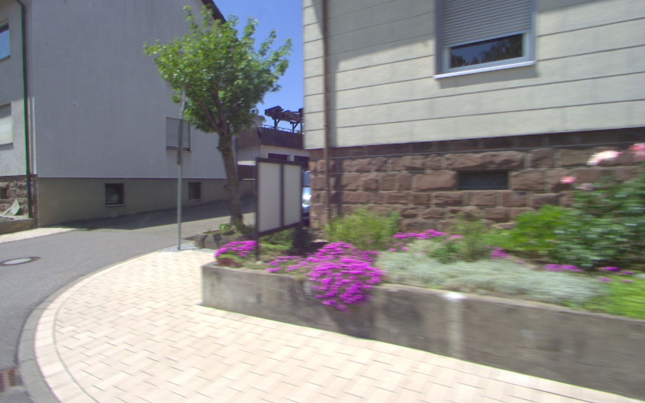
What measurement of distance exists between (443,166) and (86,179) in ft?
40.2

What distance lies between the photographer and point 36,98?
11.7 meters

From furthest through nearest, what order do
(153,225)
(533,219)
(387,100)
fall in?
1. (153,225)
2. (387,100)
3. (533,219)

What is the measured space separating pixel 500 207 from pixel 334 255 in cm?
234

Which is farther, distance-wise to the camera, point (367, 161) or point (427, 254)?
point (367, 161)

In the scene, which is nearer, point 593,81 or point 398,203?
point 593,81

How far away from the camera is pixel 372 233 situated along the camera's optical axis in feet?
15.1

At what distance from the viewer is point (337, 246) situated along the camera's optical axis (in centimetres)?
475

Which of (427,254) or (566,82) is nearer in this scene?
(427,254)

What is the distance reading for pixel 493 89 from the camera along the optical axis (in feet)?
17.3

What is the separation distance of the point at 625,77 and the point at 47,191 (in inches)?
557

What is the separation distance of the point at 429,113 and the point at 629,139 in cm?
222

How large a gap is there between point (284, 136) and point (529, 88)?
74.2 feet

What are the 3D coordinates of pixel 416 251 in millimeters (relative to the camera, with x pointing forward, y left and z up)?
(4532, -1041, -530)

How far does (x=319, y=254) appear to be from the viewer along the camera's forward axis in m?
4.80

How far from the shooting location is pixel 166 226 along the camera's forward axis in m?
11.4

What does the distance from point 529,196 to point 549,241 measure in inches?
57.4

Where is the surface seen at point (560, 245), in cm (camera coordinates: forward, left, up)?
(398, -226, -40)

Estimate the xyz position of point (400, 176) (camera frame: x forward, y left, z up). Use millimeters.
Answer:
(5996, -1150, 359)

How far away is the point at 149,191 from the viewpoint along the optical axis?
600 inches

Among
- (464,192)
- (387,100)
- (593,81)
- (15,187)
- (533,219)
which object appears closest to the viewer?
(533,219)

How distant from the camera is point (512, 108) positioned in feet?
17.1

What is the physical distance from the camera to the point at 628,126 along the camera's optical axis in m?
4.66
